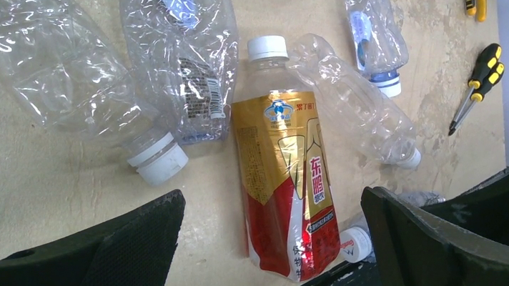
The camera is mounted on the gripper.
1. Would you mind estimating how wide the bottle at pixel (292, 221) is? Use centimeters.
6.6 centimetres
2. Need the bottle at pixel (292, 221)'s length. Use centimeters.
18.1 centimetres
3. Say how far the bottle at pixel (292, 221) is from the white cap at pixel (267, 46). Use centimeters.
12.9 centimetres
